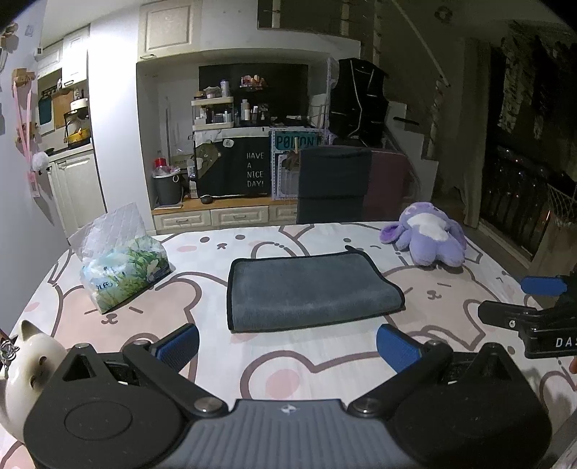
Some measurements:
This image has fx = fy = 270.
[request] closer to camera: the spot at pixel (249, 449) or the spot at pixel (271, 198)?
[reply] The spot at pixel (249, 449)
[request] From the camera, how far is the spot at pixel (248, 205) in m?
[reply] Around 2.14 metres
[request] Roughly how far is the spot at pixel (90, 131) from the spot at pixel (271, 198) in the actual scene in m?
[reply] Around 1.66 metres
